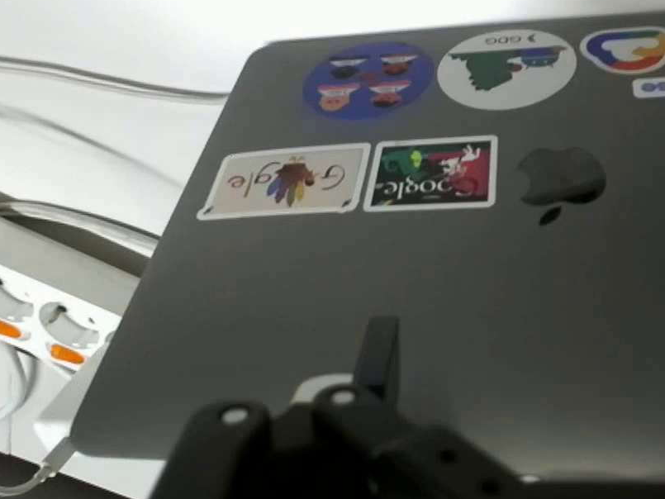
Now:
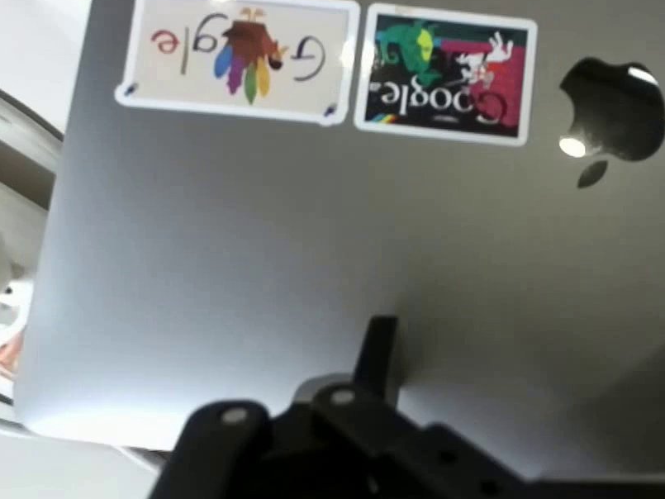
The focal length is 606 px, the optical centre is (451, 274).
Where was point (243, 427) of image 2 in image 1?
on the gripper
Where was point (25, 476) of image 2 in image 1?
hidden
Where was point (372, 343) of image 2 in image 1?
on the gripper
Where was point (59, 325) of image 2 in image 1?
hidden
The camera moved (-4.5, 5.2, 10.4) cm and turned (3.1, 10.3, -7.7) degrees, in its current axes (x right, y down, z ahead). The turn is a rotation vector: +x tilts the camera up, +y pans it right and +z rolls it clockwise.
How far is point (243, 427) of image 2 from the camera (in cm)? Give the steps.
Same point in image 1: it moves with the camera, so can't triangulate
Depth ~ 10.3 cm
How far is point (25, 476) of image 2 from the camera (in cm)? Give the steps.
Same point in image 1: hidden, so can't triangulate
Depth ~ 38.3 cm
